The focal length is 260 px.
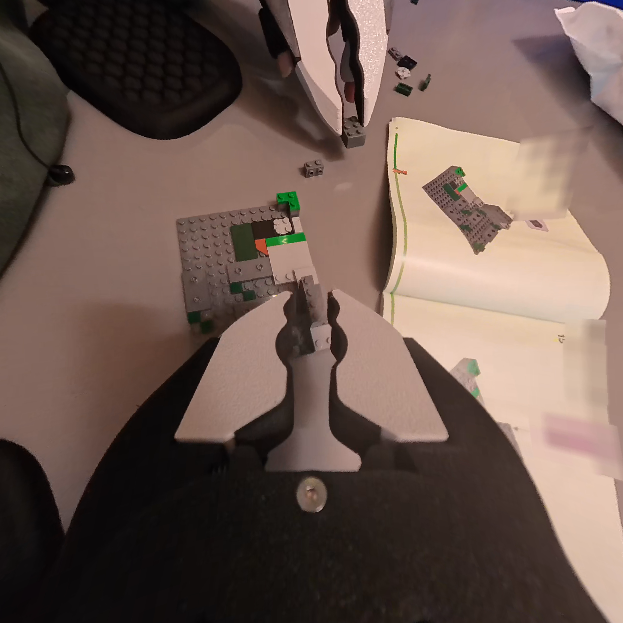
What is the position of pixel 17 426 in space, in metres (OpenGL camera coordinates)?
(-0.182, -0.071, -0.162)

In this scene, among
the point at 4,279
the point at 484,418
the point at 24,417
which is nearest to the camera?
the point at 484,418

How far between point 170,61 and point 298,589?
34.8 centimetres

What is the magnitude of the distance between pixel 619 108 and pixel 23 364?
1.905ft

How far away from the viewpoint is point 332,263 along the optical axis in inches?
8.41

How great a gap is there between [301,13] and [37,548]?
0.353m

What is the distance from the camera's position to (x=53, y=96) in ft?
0.655

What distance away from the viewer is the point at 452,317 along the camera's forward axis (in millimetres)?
208

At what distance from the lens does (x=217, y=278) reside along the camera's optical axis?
198 mm

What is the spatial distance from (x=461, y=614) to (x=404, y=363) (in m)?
0.055

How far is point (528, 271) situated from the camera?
20.4 centimetres

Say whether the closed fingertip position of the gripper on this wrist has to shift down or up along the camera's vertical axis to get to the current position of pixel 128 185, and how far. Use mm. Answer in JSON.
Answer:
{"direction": "up", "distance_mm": 96}

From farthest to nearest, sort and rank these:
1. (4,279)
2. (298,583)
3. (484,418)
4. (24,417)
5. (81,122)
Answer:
(81,122)
(4,279)
(24,417)
(484,418)
(298,583)

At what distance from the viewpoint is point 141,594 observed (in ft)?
0.127

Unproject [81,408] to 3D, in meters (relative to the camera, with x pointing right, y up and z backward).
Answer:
(-0.148, -0.062, -0.168)

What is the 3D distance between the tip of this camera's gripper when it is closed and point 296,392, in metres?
0.077

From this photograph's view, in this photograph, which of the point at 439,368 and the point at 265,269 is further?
the point at 265,269

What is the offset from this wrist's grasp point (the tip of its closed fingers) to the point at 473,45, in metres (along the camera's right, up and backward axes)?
(0.191, 0.306, -0.165)

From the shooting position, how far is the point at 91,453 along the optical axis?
0.162 m

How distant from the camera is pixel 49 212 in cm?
20.2

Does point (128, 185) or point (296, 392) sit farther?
point (128, 185)

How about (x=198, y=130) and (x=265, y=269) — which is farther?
(x=198, y=130)

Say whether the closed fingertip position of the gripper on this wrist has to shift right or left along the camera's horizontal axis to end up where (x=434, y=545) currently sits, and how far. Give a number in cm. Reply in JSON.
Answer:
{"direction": "right", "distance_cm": 2.0}

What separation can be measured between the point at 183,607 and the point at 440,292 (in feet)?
0.696

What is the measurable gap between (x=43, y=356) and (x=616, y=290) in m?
0.457

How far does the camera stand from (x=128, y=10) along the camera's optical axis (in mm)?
242

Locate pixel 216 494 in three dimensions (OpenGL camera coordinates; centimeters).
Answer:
(-1.8, -3.5, -4.9)
